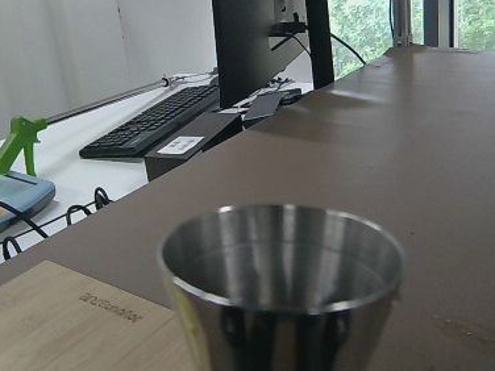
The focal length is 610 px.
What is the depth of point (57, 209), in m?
0.981
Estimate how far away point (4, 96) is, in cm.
277.6
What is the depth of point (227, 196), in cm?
72.8
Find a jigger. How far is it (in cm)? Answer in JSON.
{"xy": [282, 288], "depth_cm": 18.1}
